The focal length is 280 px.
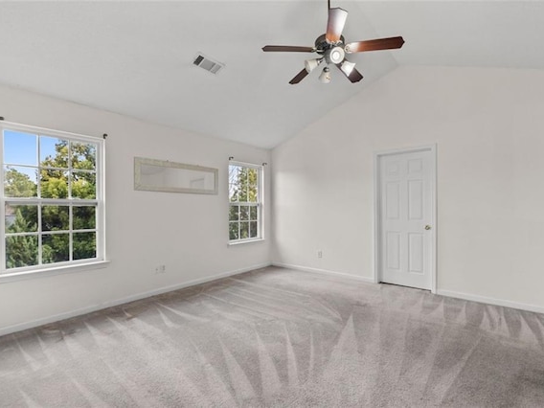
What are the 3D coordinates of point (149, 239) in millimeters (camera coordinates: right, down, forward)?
(-1674, 493, 3954)

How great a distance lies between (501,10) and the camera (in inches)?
91.7

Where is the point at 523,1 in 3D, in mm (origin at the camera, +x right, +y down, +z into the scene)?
(1990, -1603, 2188)

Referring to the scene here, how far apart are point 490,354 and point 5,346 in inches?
167

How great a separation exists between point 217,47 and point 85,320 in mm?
3267

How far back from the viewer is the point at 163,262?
4.11 m

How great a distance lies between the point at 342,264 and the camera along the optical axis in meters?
4.86

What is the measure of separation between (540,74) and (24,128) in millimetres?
5674

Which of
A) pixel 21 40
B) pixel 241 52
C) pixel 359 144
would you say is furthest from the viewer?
pixel 359 144

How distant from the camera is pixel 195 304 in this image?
3647 mm

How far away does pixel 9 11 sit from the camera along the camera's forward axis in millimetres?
2211

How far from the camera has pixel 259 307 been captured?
3503 mm

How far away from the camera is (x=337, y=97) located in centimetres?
459

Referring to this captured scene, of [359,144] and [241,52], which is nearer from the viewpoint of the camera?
[241,52]

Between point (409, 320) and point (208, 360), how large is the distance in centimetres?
214

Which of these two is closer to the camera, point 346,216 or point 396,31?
point 396,31

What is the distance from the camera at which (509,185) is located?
3360 millimetres

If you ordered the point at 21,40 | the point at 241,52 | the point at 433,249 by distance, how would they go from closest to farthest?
the point at 21,40
the point at 241,52
the point at 433,249

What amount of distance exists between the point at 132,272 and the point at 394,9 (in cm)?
428

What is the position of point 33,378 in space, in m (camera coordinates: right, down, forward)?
(-1.75, 1.28, 2.14)

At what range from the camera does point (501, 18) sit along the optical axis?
243 cm

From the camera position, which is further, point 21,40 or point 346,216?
point 346,216

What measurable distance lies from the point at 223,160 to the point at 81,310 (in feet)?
9.49
